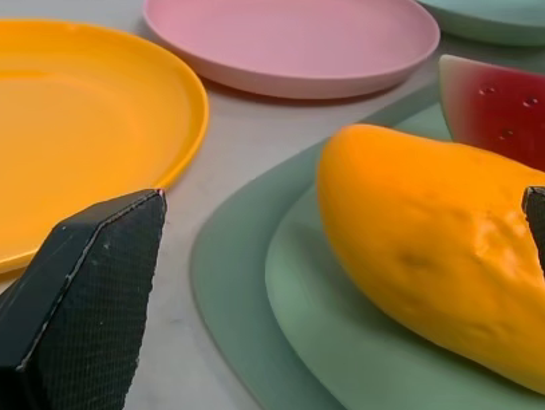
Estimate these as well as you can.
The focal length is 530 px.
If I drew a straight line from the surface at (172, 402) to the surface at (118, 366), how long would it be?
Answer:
7.7 centimetres
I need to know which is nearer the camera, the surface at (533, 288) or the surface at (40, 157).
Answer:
The surface at (533, 288)
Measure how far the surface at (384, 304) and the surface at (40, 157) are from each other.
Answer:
15.8 centimetres
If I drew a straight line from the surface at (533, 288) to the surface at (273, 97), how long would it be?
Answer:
18.6 centimetres
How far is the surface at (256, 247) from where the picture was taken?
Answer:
19.2 centimetres
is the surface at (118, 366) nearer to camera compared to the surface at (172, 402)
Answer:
Yes
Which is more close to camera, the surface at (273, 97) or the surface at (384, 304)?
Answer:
The surface at (384, 304)
